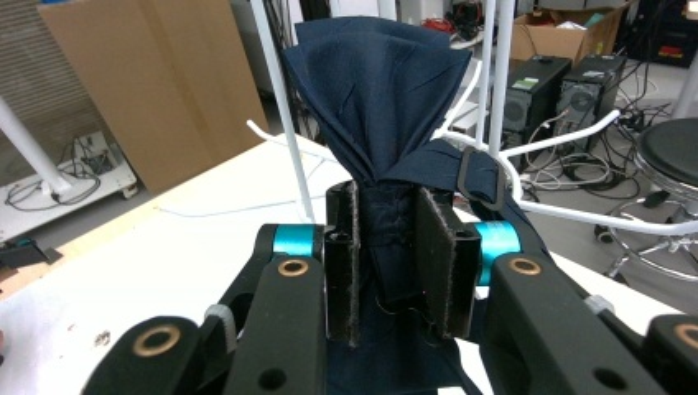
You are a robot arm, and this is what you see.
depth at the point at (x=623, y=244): 1.05 metres
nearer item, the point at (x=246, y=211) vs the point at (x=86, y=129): the point at (x=246, y=211)
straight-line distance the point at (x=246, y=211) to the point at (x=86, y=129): 2.29 metres
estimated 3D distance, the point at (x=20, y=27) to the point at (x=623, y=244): 2.86 metres
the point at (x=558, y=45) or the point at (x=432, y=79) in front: the point at (x=432, y=79)
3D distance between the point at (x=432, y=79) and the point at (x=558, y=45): 2.41 metres
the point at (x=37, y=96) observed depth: 2.02 metres
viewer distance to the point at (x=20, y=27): 1.87 metres
